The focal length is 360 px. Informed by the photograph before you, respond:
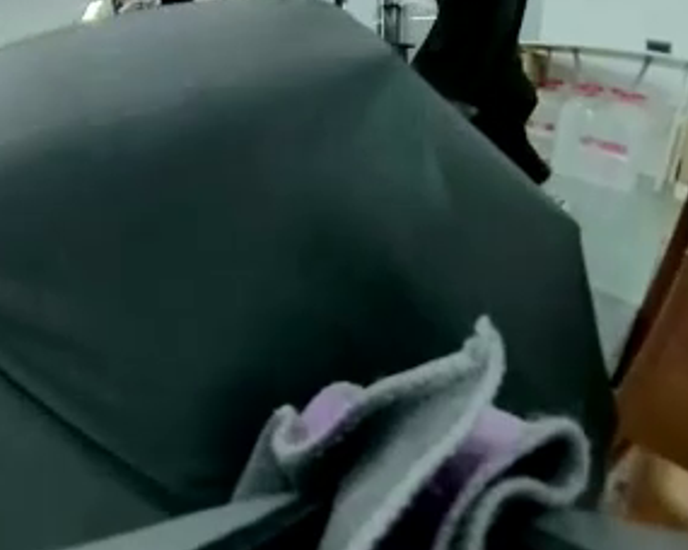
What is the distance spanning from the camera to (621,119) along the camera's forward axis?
1554 mm

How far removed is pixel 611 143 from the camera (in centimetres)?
162.8

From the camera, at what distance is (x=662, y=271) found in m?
0.708

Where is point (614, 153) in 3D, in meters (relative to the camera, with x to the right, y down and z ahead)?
(1.423, -0.688, 1.630)

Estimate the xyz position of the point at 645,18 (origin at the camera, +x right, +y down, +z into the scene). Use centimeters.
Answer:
(192.6, -176.9, 170.0)

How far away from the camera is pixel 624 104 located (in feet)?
5.027

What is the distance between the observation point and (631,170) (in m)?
1.618

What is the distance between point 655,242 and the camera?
116.3 cm

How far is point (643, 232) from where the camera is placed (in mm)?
1229

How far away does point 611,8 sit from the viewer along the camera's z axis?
183.2cm

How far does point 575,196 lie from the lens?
5.239 feet
